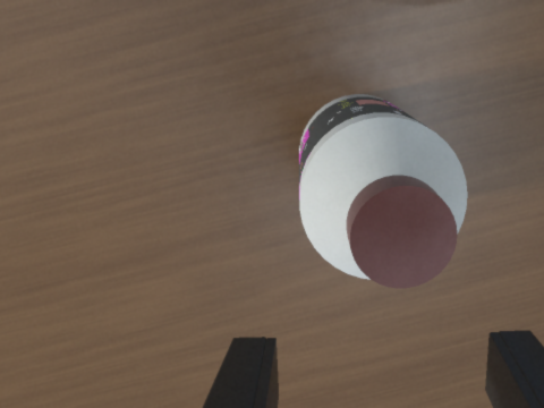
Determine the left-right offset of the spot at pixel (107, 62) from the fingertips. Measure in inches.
4.3in to the left, approximately.
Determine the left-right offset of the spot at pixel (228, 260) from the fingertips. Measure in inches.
2.3in to the left, approximately.
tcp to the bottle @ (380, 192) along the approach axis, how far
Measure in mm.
53mm along the approach axis.
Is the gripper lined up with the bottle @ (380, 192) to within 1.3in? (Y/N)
Y
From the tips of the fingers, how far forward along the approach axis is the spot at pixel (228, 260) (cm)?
Approx. 17.5cm.
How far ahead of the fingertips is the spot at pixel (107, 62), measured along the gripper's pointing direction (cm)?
Around 17.5cm to go.
